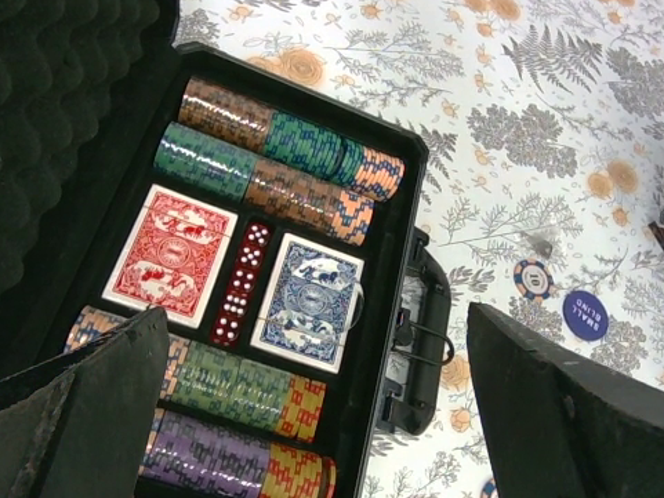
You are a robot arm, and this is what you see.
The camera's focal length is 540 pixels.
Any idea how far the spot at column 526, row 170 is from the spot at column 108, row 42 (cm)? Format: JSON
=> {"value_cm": 40.1}
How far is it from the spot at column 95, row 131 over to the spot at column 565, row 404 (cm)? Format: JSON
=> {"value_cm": 31.9}
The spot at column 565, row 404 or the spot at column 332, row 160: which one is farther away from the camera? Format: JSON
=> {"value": "spot at column 332, row 160"}
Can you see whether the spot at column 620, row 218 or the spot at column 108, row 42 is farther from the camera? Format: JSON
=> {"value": "spot at column 620, row 218"}
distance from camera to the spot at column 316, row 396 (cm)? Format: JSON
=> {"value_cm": 34.6}
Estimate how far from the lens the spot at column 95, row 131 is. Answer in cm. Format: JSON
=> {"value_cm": 33.1}
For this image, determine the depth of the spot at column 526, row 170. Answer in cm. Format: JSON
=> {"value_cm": 54.6}
